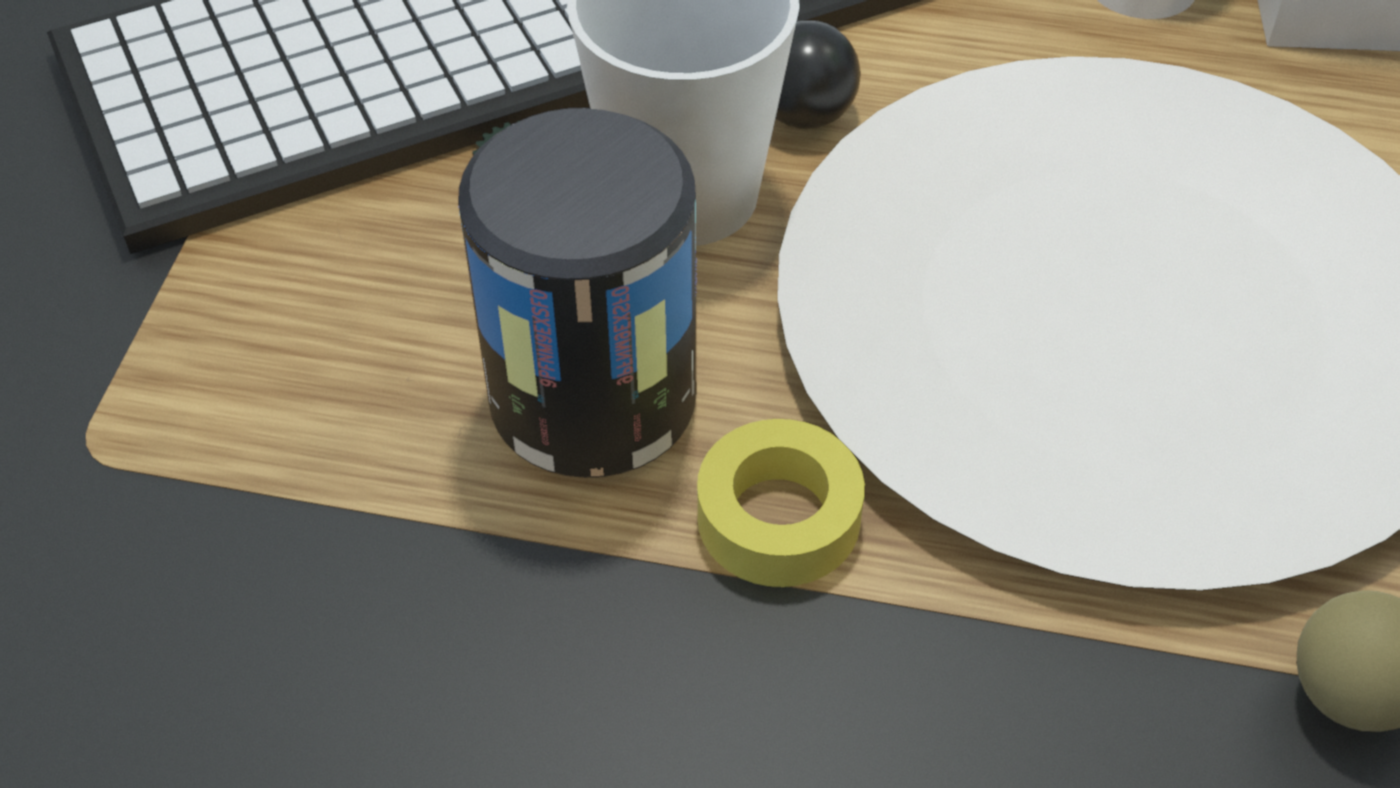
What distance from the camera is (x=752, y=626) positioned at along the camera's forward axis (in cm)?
57.8

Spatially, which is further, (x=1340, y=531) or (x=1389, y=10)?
(x=1389, y=10)

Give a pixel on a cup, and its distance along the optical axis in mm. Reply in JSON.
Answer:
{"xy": [694, 104], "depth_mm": 611}

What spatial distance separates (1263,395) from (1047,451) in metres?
0.084

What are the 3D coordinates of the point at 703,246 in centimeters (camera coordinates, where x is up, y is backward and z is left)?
(5.7, -68.3, -0.1)

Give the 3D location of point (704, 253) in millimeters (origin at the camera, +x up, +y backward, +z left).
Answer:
(54, -680, -2)

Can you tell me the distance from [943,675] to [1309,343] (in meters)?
0.197

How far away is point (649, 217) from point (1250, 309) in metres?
0.250

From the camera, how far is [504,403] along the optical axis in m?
0.597

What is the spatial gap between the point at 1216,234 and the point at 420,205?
1.012ft

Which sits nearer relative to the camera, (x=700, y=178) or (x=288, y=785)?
(x=288, y=785)

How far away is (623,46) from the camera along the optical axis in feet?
2.201

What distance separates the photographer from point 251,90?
0.715 m

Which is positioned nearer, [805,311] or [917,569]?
[917,569]

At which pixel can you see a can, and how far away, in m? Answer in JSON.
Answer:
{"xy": [584, 288], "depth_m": 0.533}

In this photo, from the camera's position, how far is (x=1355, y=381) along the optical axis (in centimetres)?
63.1

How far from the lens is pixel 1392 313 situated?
25.47 inches

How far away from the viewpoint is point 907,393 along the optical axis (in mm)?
624

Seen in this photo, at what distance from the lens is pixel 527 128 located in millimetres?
564
